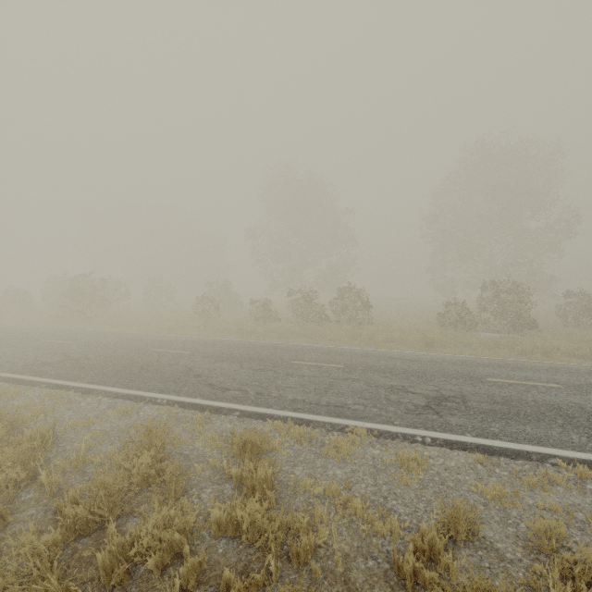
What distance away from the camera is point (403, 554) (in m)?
3.27

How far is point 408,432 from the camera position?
5.66 m

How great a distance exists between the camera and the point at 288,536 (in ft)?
10.5

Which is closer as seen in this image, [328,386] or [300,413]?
[300,413]

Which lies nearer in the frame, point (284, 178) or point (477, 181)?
point (477, 181)

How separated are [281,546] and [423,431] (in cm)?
351

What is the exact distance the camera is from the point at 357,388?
771cm

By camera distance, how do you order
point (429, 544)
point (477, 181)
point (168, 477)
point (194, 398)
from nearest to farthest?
point (429, 544) < point (168, 477) < point (194, 398) < point (477, 181)

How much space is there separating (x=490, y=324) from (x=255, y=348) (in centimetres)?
1726

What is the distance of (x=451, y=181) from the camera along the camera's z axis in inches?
1266

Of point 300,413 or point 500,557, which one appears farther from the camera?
point 300,413

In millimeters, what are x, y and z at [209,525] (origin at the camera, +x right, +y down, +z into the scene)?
(-1044, 2774, 3572)

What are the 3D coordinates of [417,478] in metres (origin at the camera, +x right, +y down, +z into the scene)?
(1.83, 2.76, 4.46)

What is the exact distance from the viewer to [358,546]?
3.36 metres

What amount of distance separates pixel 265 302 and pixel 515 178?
2613 centimetres

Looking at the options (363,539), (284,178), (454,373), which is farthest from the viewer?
(284,178)

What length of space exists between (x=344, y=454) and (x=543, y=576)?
106 inches

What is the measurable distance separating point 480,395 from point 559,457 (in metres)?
2.39

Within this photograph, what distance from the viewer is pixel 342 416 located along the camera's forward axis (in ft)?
20.5

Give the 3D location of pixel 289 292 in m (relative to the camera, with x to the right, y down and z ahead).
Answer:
(-0.48, -0.22, 20.34)

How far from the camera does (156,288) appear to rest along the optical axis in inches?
1200
